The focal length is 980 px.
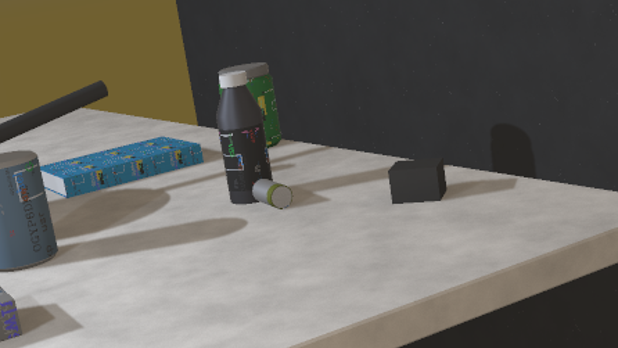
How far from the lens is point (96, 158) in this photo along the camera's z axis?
1.368m

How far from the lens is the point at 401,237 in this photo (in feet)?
2.880

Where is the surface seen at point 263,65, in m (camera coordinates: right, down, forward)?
(-0.064, -0.152, 1.376)

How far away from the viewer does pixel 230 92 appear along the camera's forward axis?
106.9cm

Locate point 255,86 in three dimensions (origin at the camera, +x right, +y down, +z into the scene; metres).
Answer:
(-0.075, -0.122, 1.364)

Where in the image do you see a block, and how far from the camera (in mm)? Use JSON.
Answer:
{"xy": [417, 180], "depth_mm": 980}

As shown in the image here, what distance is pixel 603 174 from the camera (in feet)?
4.645

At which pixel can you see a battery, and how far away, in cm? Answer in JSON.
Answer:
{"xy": [272, 193], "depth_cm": 103.2}

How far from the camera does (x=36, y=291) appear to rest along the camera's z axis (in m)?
0.877

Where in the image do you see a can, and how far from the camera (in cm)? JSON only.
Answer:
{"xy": [11, 211], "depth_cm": 94.0}

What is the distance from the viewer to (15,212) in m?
0.941

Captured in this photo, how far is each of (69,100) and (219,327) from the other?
0.567 metres

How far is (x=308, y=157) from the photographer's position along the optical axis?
128.6 centimetres

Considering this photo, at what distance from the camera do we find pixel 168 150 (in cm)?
134.3
